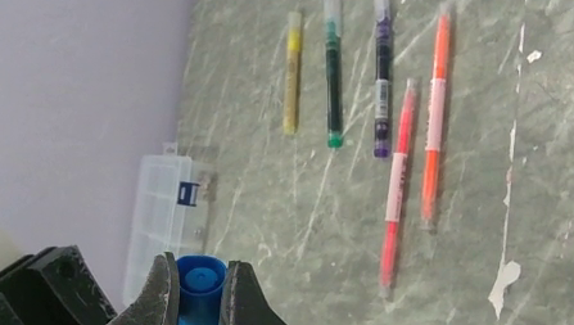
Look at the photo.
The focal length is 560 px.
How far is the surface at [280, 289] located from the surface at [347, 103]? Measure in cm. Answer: My estimate is 17.5 centimetres.
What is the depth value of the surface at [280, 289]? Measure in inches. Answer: That's 19.7 inches.
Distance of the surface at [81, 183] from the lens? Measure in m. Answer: Around 0.704 metres.
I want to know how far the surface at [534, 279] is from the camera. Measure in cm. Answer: 31.3 centimetres or so.
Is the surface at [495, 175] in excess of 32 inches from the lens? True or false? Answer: False
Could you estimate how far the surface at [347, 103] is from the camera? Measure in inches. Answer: About 18.6 inches.
